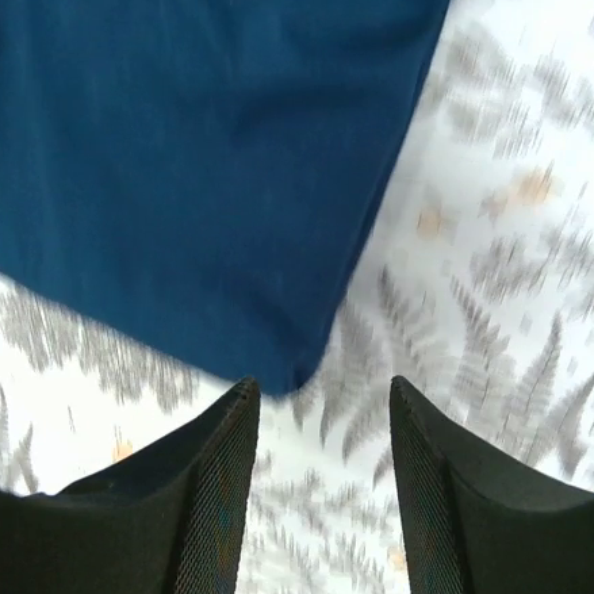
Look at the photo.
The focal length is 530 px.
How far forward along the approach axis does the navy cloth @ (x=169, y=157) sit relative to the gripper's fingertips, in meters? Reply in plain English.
Projected onto the approach axis, the distance from the fingertips to the navy cloth @ (x=169, y=157) comes to 0.111m.

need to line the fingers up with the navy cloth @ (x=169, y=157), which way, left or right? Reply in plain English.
From the hand's current position, the navy cloth @ (x=169, y=157) is to the left.

